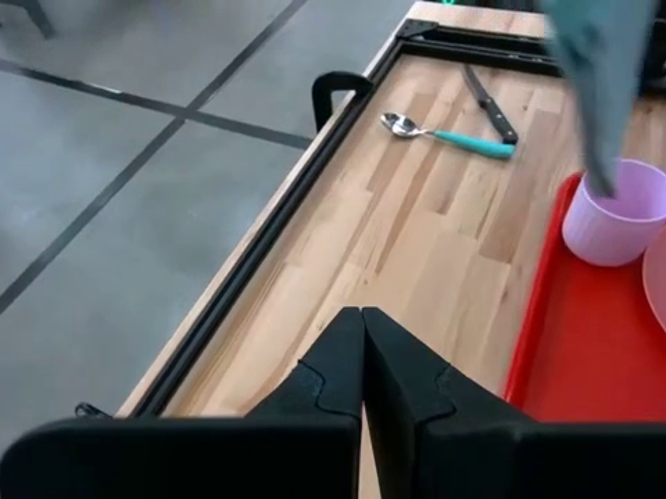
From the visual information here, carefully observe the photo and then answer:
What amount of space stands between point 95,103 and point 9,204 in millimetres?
729

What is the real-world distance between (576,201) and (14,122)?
109.00 inches

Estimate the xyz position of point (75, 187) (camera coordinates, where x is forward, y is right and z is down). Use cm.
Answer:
(197.4, -114.9, -27.5)

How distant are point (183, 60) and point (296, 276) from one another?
2417 mm

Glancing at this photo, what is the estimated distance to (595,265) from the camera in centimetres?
49.6

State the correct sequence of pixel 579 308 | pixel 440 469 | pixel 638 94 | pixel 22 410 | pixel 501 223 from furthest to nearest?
pixel 22 410
pixel 638 94
pixel 501 223
pixel 579 308
pixel 440 469

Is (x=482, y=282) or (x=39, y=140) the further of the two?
(x=39, y=140)

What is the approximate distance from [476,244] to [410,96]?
307 mm

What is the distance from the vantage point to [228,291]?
1.724 ft

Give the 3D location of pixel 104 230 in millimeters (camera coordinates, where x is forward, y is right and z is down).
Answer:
(1795, -924, -75)

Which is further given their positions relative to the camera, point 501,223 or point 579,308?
point 501,223

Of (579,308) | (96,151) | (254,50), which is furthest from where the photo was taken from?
(254,50)

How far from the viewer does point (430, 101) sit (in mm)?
710

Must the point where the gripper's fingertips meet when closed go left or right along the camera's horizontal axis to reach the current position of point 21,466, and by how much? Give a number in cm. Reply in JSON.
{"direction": "left", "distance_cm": 3.2}

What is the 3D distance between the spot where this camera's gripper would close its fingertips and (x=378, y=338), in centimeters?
2.4

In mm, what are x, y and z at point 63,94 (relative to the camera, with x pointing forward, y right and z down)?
(2443, -1493, -856)

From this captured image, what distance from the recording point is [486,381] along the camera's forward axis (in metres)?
0.442

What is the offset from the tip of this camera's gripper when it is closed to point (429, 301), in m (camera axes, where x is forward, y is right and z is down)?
(0.391, 0.099, 0.038)

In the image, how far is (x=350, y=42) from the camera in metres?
2.441

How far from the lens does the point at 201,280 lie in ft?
5.218

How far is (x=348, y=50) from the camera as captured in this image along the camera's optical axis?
239.4cm

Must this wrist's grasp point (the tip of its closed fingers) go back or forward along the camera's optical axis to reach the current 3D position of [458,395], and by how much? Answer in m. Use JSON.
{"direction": "back", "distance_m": 0.045}

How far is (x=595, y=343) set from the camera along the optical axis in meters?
0.448

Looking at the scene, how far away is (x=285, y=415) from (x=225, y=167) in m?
1.976

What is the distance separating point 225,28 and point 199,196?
141.4 cm

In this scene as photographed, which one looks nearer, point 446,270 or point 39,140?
point 446,270

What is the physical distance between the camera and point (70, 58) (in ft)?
8.775
